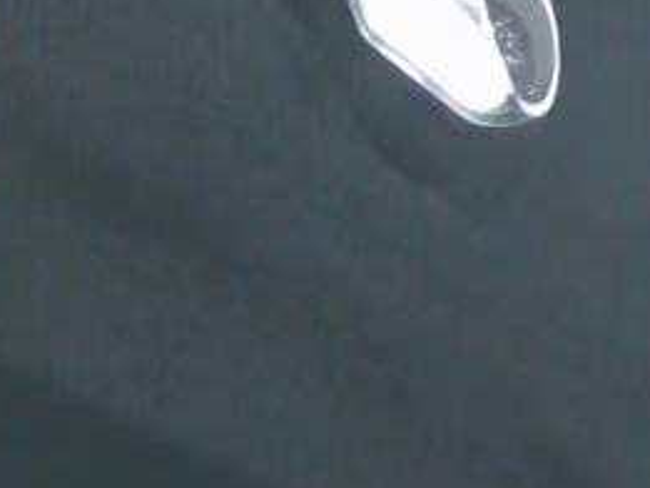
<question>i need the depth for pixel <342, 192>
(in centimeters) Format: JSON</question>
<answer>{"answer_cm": 32.8}</answer>
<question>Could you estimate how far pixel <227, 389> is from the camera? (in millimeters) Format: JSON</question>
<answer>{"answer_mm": 295}</answer>
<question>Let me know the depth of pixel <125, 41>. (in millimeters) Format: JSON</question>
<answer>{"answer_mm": 300}</answer>
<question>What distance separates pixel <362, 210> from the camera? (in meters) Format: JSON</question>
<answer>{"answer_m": 0.331}</answer>
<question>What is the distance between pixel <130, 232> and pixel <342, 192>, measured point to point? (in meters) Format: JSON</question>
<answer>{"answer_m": 0.057}</answer>
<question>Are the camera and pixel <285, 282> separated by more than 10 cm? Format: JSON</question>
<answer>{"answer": true}</answer>
